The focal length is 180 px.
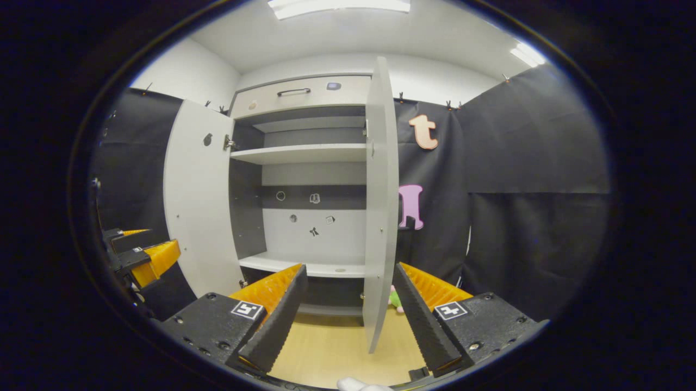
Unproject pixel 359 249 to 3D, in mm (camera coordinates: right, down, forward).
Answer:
(37, 206, 606)

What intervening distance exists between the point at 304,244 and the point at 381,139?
53.6 cm

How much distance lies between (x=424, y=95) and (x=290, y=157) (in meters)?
0.64

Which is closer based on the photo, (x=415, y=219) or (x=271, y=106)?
(x=271, y=106)

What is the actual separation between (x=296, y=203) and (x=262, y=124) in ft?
1.07

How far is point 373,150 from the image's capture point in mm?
251

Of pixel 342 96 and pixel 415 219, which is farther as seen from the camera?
pixel 415 219

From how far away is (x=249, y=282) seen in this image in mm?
435

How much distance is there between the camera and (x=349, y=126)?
50.8cm

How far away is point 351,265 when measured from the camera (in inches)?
18.95

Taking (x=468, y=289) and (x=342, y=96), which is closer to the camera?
(x=342, y=96)

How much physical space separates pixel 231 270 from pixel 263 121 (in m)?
0.50

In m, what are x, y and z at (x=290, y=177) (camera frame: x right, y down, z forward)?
(-0.207, -0.087, 0.580)

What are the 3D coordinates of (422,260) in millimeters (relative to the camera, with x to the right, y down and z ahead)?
(285, 267, 593)

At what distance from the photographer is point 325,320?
17.53 inches

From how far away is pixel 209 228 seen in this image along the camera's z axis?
0.31m

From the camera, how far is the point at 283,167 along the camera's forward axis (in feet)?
1.89

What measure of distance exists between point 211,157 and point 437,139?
28.91 inches

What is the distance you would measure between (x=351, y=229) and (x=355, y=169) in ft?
0.78

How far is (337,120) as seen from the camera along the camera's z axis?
1.497ft

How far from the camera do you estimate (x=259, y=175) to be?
55.3 cm
